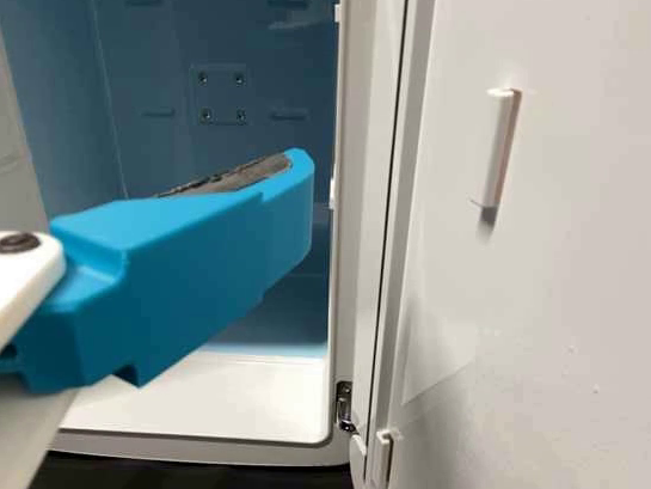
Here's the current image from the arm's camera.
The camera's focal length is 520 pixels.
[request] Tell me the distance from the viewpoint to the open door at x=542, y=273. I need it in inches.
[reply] It's 5.9 inches away.
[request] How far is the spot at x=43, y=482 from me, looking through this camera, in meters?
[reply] 0.333 meters.
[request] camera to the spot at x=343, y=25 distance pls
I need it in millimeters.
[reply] Close to 227 millimeters.
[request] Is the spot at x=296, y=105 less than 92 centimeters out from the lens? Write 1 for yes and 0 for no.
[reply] 1
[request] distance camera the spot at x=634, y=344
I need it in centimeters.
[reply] That's 12.4 centimeters.
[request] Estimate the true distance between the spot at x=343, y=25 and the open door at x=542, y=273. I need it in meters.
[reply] I'd say 0.138 meters.
